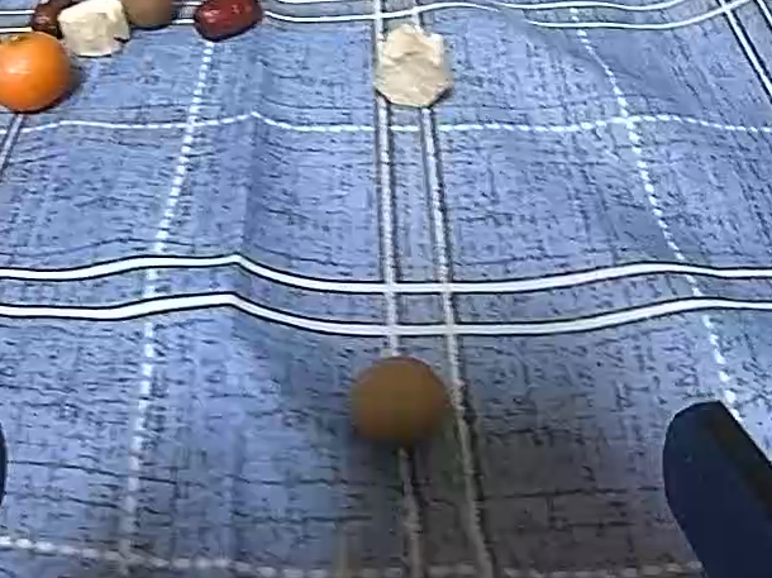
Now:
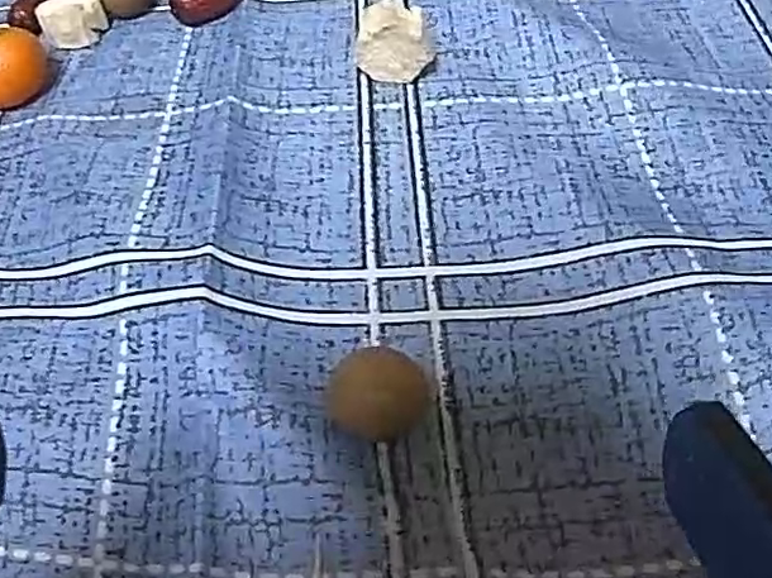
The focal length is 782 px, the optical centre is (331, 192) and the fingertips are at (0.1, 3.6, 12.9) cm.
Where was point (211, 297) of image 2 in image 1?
[238, 304]
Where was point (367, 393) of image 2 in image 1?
[388, 401]
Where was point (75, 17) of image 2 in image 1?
[98, 25]
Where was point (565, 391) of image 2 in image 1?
[573, 404]
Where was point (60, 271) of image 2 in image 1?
[85, 273]
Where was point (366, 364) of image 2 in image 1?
[386, 374]
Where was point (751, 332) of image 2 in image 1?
[746, 354]
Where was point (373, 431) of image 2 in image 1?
[394, 437]
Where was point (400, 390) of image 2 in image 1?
[419, 398]
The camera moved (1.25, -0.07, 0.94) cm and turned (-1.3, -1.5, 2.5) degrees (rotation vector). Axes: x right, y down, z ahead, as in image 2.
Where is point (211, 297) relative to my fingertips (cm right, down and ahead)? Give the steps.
In image 1: (238, 304)
Lens distortion: small
With the camera's turn undone = (238, 304) rotated by (1.3, 1.5, -2.5) degrees = (264, 289)
Parallax in x = 264 - 211 = 53 px
Pixels from centre = 264 - 331 = -67 px
Depth = (focal length × move right - pixels from centre × move ahead) / parallax = (782 × 1.25 - (-67) × 0.94) / 53 = (977.5 - (-62.98)) / 53 = 1040.48 / 53 = 19.6 cm
Right of the camera = (x - centre x) × depth / focal length = (211 - 331) × 19.6 / 782 = -3.0 cm
Down from the camera = (y - centre y) × depth / focal length = (297 - 192) × 19.6 / 782 = 2.6 cm
From the fingertips = (right, down, depth) - fingertips = (-3.0, 2.6, 19.6) - (0.1, 3.6, 12.9) = (-3.1, -1.0, 6.7) cm
Between the fingers? no
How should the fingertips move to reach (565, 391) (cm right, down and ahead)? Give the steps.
In image 1: (573, 404)
Lens distortion: too large to triangulate
Depth ≈ 17.4 cm
Right of the camera ≈ 5.5 cm
Down from the camera ≈ 4.7 cm
From the fingertips = (right, down, depth) - fingertips = (5.5, 4.7, 17.4) - (0.1, 3.6, 12.9) = (5.4, 1.1, 4.5) cm
Between the fingers? no
